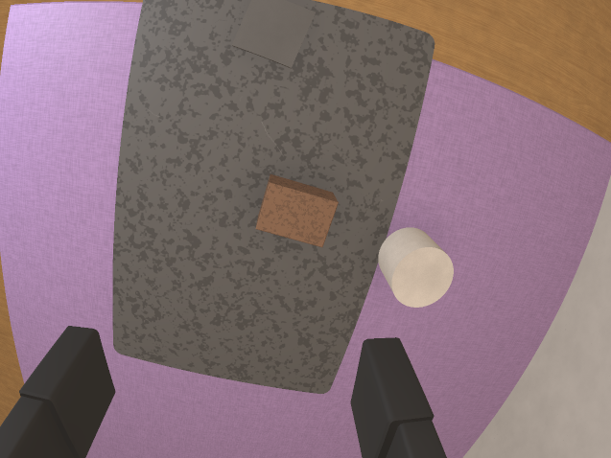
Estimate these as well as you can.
If I wanted my jaws lined up with the cylinder, how far would I slide sideways? [millimeters] Positive means right.
140
how much further forward from the jaw tips to the cylinder
[millimeters]
212
Move the end effector until it points at pixel (189, 70) — how far in each direction, sideways and vertical? [millimeters] Positive means right and up.
-64, 90
Say whether the arm needs to shift left or right to align with the box at (296, 211).
right
What is the two-direction offset between the gripper axis and pixel (463, 93)? [millimeters] Positive means right and up.
196, 80
Lateral offset direction of pixel (325, 287) relative to the TCP: left or right?
right
